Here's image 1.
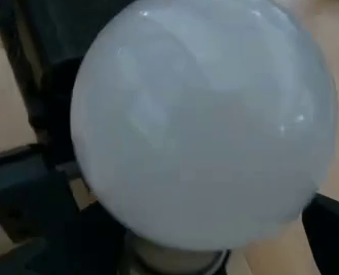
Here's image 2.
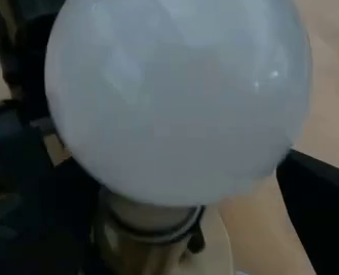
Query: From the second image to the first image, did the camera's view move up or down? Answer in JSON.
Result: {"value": "up"}
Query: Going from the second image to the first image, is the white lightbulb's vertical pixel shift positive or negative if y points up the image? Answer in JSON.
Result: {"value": "negative"}
